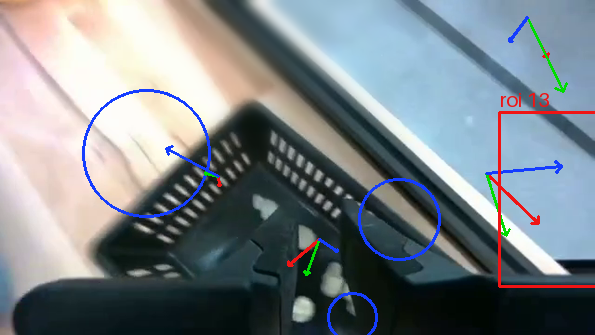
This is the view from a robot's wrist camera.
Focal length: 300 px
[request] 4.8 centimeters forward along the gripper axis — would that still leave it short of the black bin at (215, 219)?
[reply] Yes.
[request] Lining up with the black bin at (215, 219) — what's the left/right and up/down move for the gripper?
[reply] Left by 6.3 centimeters, down by 4.6 centimeters.
